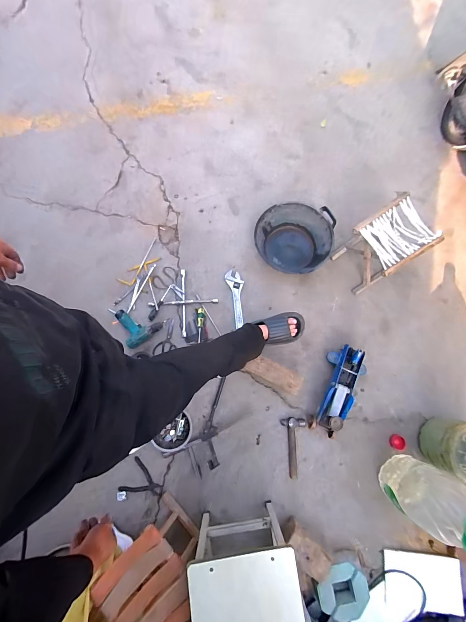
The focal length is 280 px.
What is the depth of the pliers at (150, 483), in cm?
123.4
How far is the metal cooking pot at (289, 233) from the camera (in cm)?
139.4
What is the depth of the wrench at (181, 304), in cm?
137.7
